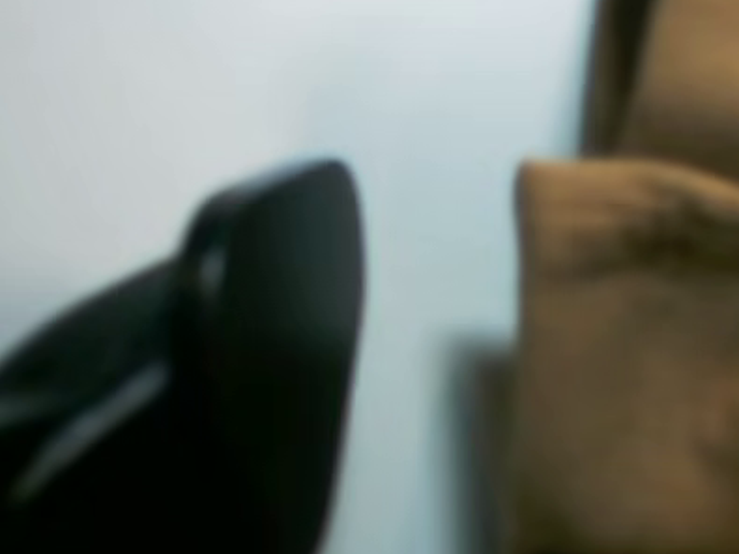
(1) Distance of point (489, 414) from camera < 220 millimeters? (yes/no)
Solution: Yes.
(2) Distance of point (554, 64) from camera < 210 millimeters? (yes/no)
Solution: Yes.
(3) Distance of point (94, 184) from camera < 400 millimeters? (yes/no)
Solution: Yes.
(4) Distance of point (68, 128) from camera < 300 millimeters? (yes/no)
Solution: Yes.
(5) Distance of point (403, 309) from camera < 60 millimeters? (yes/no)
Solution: No.
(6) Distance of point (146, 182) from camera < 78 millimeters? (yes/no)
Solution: No.
